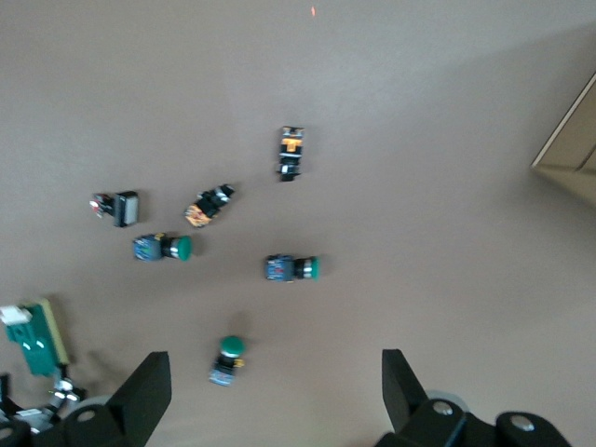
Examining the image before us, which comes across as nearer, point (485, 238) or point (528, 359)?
point (485, 238)

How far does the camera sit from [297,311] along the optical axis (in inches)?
23.22

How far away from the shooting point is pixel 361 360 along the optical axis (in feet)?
2.02

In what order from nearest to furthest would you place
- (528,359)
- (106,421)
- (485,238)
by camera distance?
(106,421), (485,238), (528,359)

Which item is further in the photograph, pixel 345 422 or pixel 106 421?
pixel 345 422

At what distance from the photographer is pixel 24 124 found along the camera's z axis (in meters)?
0.51

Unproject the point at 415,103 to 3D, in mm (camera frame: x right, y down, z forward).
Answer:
(164, -172, 510)

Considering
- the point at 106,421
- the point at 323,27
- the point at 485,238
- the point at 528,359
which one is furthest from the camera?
the point at 528,359

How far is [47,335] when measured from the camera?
0.57 metres

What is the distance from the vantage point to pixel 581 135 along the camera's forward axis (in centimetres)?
47.0

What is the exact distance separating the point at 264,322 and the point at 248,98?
13.83 inches

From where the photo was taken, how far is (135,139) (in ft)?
1.70

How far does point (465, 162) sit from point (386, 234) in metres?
0.16

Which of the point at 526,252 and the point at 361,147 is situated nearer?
the point at 361,147

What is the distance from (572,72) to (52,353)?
89.2 centimetres

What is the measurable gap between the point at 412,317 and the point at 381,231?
0.16 meters

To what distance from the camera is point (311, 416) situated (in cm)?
64.2

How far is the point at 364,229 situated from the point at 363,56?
24.8cm

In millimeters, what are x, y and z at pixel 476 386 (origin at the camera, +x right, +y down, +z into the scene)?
(310, 285, 628)

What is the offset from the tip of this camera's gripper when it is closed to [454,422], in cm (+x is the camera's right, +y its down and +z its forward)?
(5.3, -0.6, -6.7)

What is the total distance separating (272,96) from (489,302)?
0.47m

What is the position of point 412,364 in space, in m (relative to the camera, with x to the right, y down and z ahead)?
(0.192, 0.240, 0.616)

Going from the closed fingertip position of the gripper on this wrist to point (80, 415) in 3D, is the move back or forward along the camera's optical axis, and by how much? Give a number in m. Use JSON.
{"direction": "back", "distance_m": 0.061}

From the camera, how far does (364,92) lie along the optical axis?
0.51 m

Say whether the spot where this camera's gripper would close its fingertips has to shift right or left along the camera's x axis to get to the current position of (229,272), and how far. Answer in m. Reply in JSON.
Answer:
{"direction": "left", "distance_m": 0.101}

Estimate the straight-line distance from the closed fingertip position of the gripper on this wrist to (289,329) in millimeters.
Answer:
449

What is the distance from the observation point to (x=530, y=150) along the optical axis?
527 millimetres
